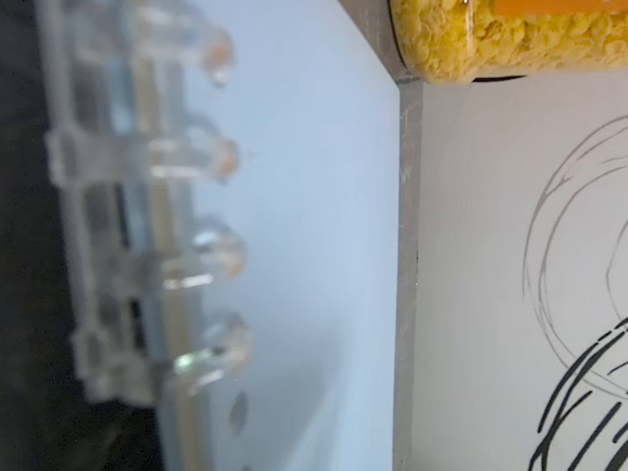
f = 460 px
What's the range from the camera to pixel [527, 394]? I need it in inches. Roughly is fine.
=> 14
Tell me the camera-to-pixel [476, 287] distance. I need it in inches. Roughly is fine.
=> 14
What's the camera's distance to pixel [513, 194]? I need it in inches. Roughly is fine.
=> 13
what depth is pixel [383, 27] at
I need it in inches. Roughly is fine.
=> 7
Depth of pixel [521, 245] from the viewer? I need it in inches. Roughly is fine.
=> 14
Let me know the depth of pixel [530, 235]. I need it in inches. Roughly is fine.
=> 13
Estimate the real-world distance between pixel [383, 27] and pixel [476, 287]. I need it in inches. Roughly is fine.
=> 9
